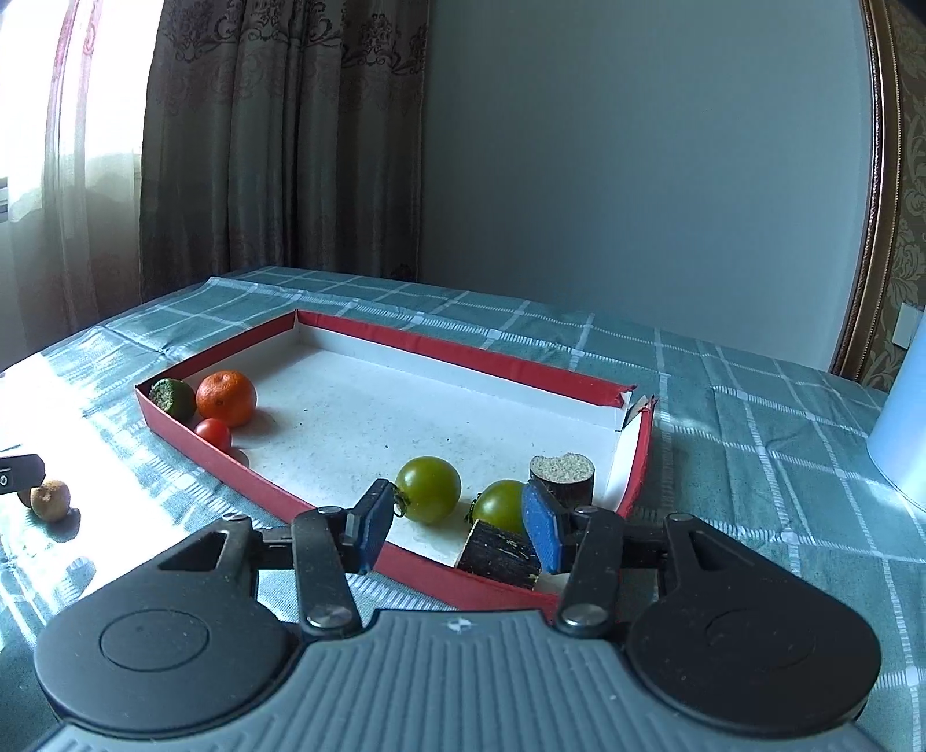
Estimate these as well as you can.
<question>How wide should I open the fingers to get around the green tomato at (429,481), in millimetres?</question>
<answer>around 29 millimetres</answer>
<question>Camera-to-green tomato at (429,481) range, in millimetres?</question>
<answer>around 201 millimetres</answer>
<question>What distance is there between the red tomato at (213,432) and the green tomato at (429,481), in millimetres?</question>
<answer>around 140 millimetres</answer>
